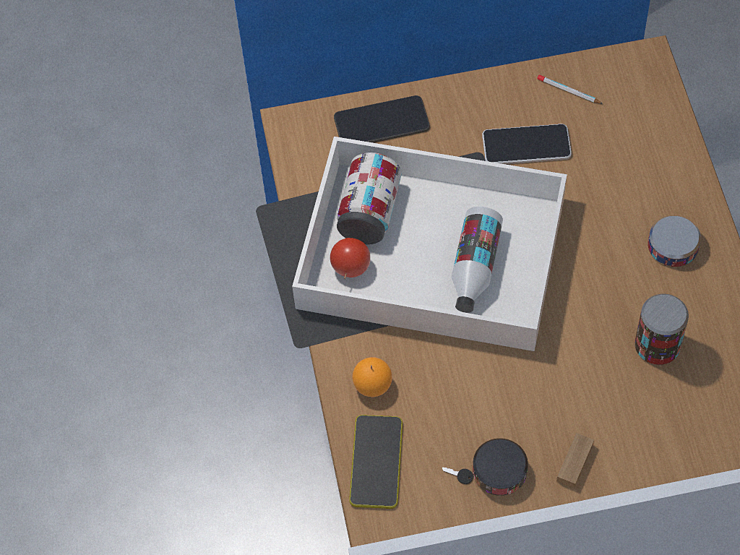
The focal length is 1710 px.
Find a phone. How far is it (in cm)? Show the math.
Position in the image: (376, 462)
Edges: (353, 460), (400, 463)
Span in the image = sqrt((400 - 353)^2 + (463 - 460)^2) = 47 px
True span: about 7.4 cm
Distance = focal length * true span / span in the image = 1710 * 7.4 / 47 = 269.2 cm
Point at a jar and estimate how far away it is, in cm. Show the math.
Position in the image: (368, 197)
Edges: (357, 239), (380, 154)
Span in the image = sqrt((380 - 357)^2 + (239 - 154)^2) = 88 px
True span: about 14.8 cm
Distance = focal length * true span / span in the image = 1710 * 14.8 / 88 = 287.6 cm
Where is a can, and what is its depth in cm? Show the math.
Position in the image: (500, 466)
Edges: (472, 463), (527, 470)
Span in the image = sqrt((527 - 472)^2 + (470 - 463)^2) = 55 px
True span: about 8.4 cm
Distance = focal length * true span / span in the image = 1710 * 8.4 / 55 = 261.2 cm
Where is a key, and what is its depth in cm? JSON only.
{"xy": [461, 475], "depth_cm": 267.4}
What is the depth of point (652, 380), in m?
2.749
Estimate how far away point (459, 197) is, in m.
2.932
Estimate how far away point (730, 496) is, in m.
2.507
